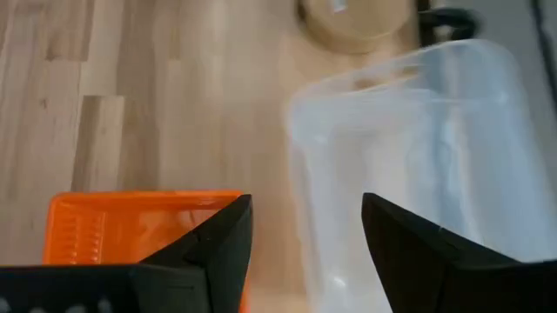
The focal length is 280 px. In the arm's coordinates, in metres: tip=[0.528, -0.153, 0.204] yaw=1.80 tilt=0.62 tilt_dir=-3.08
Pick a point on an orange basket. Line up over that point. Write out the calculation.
Orange basket: at (109, 227)
Spot straight below the gripper: (271, 220)
Error right in the picture ≈ -0.159 m
Error up in the picture ≈ -0.008 m
Picture right, in the arm's axes = (cos(yaw), sin(yaw)) = (cos(1.80), sin(1.80)) = (-0.227, 0.974)
Picture up, in the arm's axes = (-sin(yaw), cos(yaw)) = (-0.974, -0.227)
Move = error right * picture right + error up * picture up = -0.159 * (-0.227, 0.974) + (-0.008) * (-0.974, -0.227) = (0.044, -0.153) m
Goal = tip + move = (0.528, -0.153) + (0.044, -0.153) = (0.572, -0.306) m
Length of the move = sqrt(0.044^2 + (-0.153)^2) = 0.159 m
Already lined up (within 0.02 m)? 0.159 >= 0.02, so no
